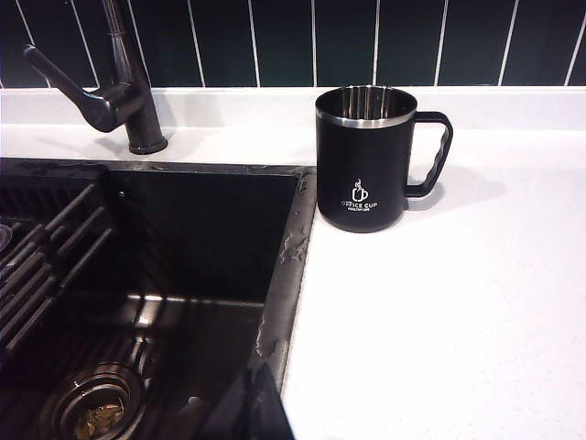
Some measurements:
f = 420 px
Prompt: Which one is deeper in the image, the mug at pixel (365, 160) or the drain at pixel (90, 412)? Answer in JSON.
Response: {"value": "drain"}

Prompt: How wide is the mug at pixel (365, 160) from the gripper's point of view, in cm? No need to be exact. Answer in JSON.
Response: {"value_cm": 11}

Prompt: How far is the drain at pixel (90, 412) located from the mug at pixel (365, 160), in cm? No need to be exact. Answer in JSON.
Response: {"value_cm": 43}

